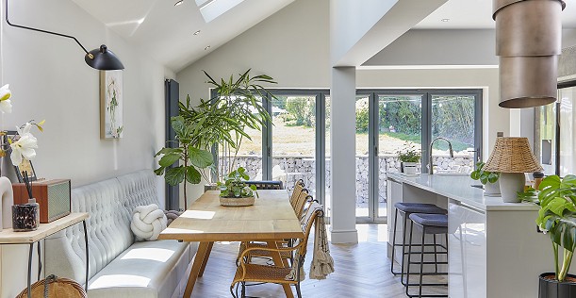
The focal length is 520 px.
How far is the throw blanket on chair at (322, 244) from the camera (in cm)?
314.6
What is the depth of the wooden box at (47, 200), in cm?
237.7
